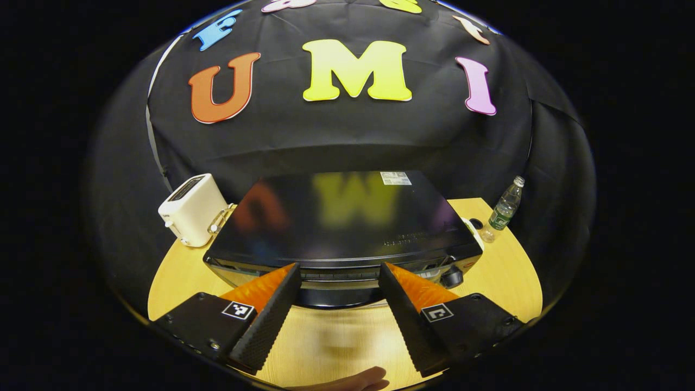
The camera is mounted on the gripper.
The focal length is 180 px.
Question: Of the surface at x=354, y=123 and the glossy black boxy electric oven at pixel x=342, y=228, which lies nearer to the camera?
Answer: The glossy black boxy electric oven at pixel x=342, y=228

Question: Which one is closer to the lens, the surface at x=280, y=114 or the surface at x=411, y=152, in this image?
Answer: The surface at x=280, y=114

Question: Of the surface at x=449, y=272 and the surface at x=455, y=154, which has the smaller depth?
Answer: The surface at x=449, y=272

